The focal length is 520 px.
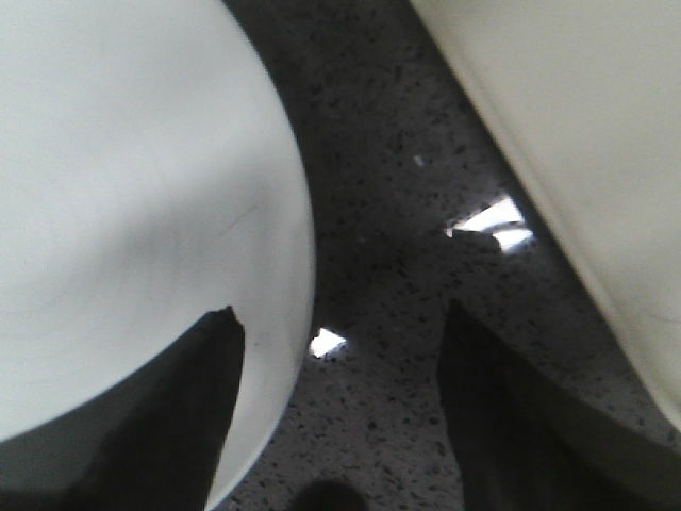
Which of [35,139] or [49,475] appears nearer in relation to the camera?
[49,475]

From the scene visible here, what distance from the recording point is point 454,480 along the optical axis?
146 mm

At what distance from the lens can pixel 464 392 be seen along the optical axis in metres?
0.107

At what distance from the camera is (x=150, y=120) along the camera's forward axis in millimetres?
140

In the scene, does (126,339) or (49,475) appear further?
(126,339)

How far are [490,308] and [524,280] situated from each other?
0.011 meters

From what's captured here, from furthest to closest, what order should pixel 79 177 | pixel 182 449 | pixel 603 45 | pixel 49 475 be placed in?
pixel 79 177 → pixel 603 45 → pixel 182 449 → pixel 49 475

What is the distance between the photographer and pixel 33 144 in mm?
145

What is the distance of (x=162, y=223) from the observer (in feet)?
0.473

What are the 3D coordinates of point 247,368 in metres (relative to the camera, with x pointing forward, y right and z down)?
(0.145, -0.026, 0.038)

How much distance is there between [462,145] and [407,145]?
1.4 centimetres

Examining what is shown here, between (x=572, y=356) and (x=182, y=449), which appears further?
(x=572, y=356)

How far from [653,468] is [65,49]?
0.155m

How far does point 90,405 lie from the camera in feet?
0.263

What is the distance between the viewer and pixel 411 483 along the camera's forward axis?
0.483 ft

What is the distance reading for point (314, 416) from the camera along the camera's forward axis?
0.485ft

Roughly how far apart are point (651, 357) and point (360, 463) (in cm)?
8.1

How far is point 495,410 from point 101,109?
0.400 feet

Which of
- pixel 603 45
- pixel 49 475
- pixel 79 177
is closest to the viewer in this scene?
pixel 49 475

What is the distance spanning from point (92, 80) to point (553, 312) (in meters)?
0.136

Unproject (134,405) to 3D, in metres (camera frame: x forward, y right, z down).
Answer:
(0.079, -0.031, 0.026)

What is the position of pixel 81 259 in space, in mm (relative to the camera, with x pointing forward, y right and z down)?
(148, -73, 8)

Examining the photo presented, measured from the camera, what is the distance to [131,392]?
84mm
